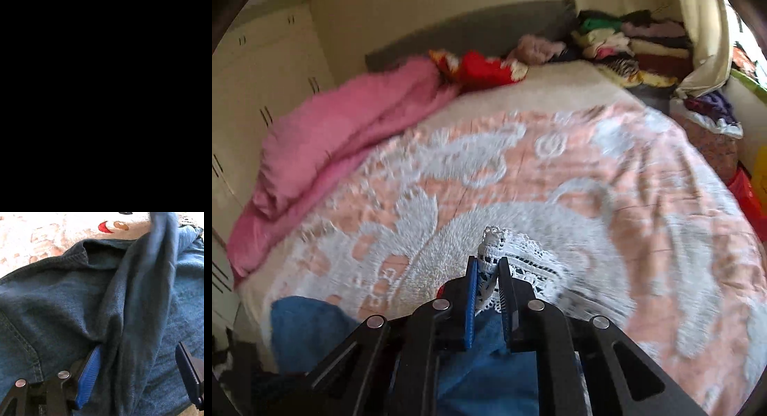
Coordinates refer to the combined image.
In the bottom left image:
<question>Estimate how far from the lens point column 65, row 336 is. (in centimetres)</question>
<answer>12.7</answer>
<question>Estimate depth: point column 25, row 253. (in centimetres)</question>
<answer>18.0</answer>
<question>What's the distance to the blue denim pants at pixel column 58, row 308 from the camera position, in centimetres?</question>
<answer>12.8</answer>
